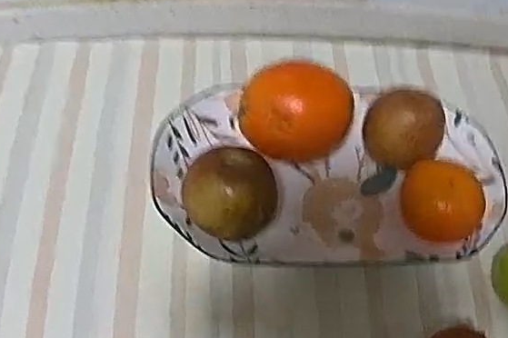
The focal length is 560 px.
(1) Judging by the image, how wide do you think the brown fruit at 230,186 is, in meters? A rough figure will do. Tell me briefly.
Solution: The brown fruit at 230,186 has a width of 0.06 m.
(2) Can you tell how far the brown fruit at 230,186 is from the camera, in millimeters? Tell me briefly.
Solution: The distance between the lens and the brown fruit at 230,186 is 349 mm.
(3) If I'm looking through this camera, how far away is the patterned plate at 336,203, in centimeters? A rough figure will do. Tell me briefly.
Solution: The patterned plate at 336,203 has a depth from the camera of 41 cm.
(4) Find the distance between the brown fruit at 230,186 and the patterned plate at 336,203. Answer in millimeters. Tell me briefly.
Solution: Going straight from the brown fruit at 230,186 to the patterned plate at 336,203 covers 99 mm.
